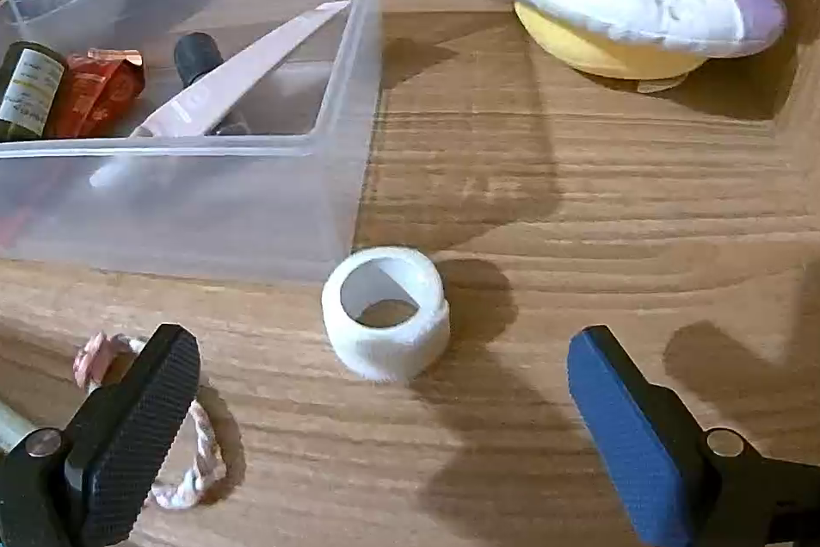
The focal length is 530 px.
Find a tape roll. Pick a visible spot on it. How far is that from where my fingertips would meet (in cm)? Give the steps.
Where the fingertips would meet: pixel (384, 341), depth ≈ 12.9 cm
Tape roll: pixel (397, 274), depth ≈ 17.3 cm
Forward = object depth - fingertip depth = 17.3 - 12.9 = 4.4 cm
Right of the fingertips ≈ 0.4 cm
Down from the fingertips ≈ -1.1 cm
Distance = sqrt(forward^2 + right^2 + down^2) = sqrt(4.4^2 + 0.4^2 + (-1.1)^2) = 4.6 cm
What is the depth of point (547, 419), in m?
0.149
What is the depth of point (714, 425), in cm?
13.6
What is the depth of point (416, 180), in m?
0.227
